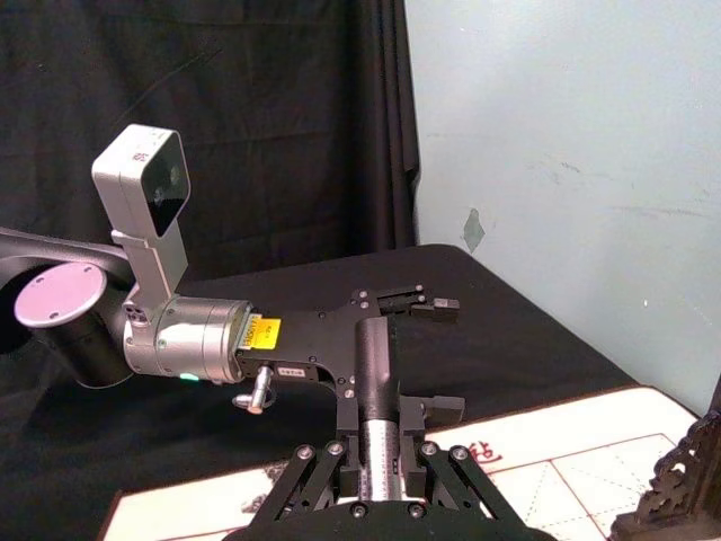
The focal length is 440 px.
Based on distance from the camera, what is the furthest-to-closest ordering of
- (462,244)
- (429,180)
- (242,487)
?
(429,180)
(462,244)
(242,487)

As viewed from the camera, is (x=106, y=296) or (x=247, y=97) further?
(x=247, y=97)

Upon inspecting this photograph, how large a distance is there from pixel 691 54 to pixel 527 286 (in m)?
0.33

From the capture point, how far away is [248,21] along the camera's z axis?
810 millimetres

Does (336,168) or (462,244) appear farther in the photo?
(336,168)

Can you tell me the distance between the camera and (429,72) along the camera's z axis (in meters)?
0.81

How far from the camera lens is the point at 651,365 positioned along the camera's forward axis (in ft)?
1.40

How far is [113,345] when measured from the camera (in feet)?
0.95

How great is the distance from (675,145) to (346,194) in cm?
70.9

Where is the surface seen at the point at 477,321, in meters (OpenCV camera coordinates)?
(0.139, 0.060, 0.532)

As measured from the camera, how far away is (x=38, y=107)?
74.5cm

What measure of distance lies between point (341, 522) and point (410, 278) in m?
0.55

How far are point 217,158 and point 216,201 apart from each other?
0.282 ft

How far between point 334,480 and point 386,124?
84.4cm

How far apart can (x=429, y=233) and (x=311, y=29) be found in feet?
1.54

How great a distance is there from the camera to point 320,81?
89.7cm

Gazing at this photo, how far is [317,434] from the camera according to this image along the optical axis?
0.39 meters

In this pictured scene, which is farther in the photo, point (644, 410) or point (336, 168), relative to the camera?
point (336, 168)

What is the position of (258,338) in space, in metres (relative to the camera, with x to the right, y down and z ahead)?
(-0.066, 0.043, 0.282)

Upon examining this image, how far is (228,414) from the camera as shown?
41.3 cm

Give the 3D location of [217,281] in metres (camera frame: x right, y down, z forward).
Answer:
(-0.222, 0.015, 0.684)

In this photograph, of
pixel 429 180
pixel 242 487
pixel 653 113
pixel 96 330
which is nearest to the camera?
pixel 96 330

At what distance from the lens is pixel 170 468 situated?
36.3 centimetres
